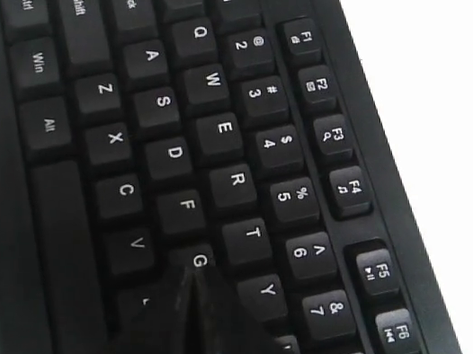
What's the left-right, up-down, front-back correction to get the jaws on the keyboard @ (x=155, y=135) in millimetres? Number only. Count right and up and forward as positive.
[-12, 41, 50]
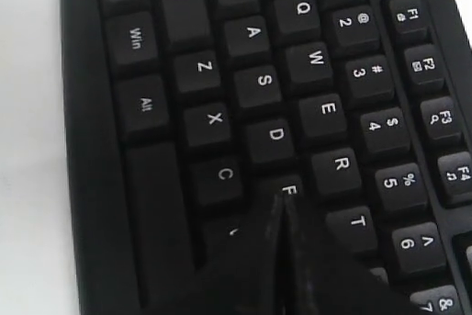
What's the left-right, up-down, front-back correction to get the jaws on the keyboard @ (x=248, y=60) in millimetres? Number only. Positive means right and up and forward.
[-11, 40, 51]
